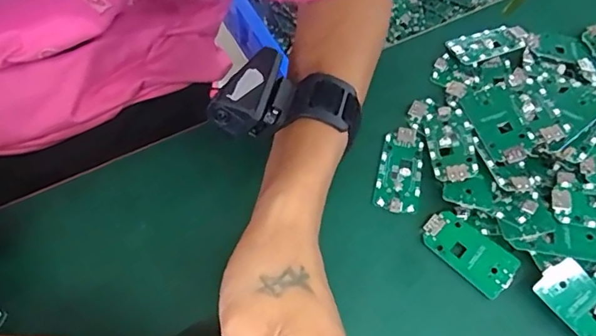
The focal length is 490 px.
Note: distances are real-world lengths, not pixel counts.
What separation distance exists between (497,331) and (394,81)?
192mm

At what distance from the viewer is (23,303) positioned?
306 millimetres

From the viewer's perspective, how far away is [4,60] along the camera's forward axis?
0.384 metres

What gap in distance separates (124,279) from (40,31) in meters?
0.205

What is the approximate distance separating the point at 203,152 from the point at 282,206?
95 millimetres

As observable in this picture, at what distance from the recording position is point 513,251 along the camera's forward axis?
322mm

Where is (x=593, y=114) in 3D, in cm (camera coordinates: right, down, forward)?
(20.4, -3.7, 33.5)

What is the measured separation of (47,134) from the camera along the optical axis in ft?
1.371

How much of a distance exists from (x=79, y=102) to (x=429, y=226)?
12.26 inches

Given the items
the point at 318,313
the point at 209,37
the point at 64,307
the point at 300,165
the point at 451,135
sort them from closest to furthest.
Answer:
the point at 318,313 < the point at 300,165 < the point at 64,307 < the point at 451,135 < the point at 209,37

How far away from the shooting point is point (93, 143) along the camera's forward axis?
1.487ft

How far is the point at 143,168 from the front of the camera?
332 mm

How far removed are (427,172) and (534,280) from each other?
0.098 meters

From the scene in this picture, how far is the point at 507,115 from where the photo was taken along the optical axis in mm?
343

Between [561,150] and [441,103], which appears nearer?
[561,150]

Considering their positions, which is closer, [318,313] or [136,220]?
[318,313]

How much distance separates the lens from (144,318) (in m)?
0.315

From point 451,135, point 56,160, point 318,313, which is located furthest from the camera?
point 56,160

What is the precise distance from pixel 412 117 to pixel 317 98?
10.5cm

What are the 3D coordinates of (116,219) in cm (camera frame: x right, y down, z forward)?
(-12.3, 3.5, 32.8)

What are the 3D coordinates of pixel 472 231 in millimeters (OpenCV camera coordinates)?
(118, 43, 328)

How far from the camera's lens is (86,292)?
316 mm

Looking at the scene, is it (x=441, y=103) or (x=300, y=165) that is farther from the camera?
(x=441, y=103)
